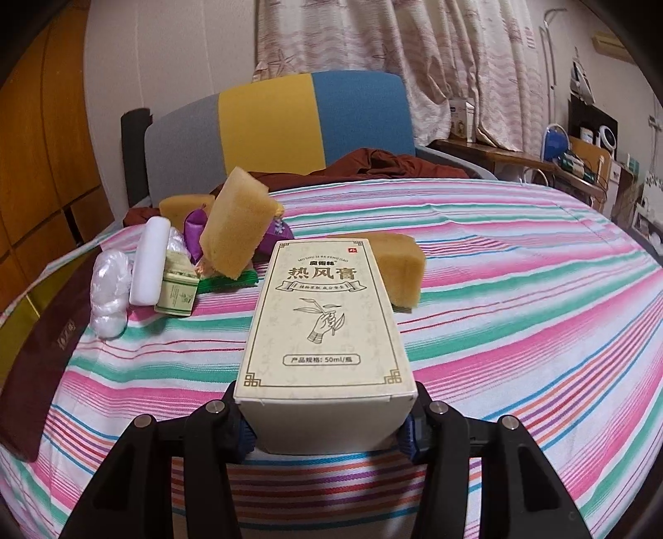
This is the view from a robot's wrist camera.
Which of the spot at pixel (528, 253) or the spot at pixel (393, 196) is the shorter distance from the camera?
spot at pixel (528, 253)
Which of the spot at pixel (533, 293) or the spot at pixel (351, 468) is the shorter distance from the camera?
spot at pixel (351, 468)
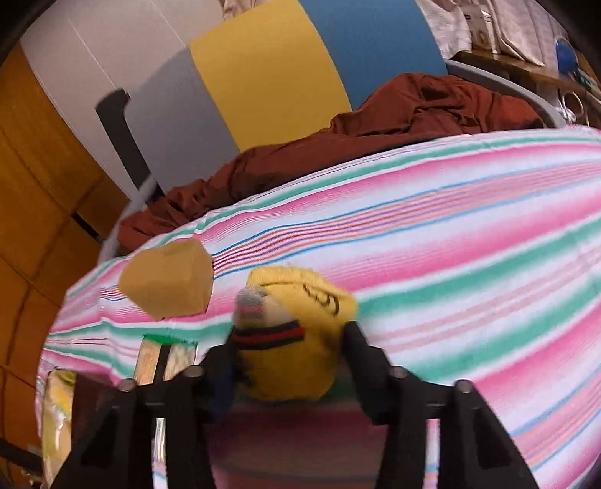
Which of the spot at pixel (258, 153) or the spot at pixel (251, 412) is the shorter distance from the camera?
spot at pixel (251, 412)
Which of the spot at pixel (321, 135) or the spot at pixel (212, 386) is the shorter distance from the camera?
spot at pixel (212, 386)
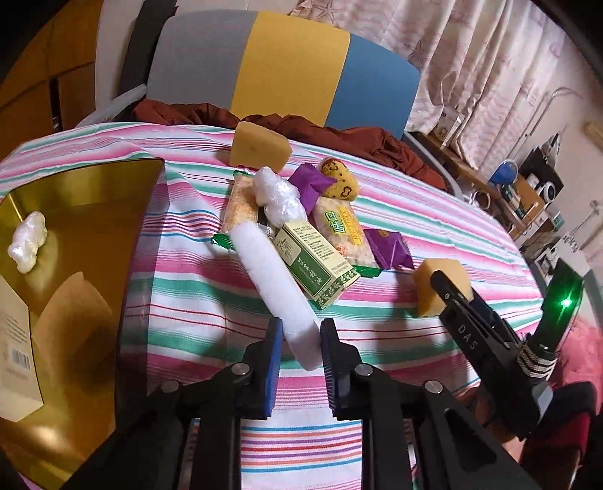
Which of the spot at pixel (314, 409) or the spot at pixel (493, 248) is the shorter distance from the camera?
spot at pixel (314, 409)
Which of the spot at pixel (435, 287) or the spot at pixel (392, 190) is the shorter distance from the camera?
spot at pixel (435, 287)
